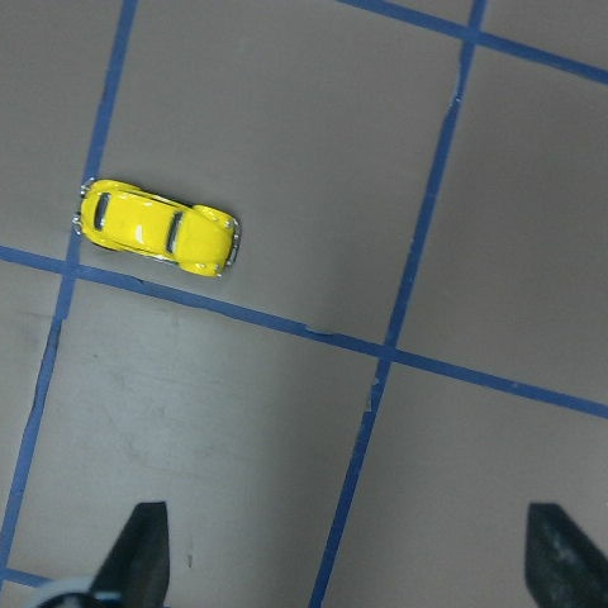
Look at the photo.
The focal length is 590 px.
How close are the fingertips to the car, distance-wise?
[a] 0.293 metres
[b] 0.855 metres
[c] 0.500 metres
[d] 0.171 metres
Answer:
a
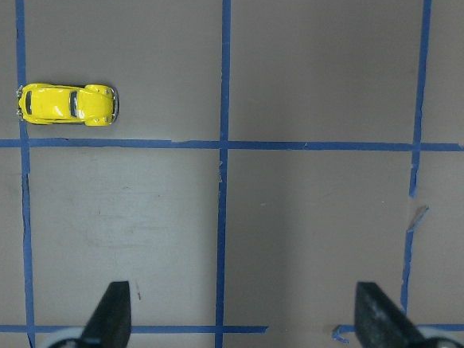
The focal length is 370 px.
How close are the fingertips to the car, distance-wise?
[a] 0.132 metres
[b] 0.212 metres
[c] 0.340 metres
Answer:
c
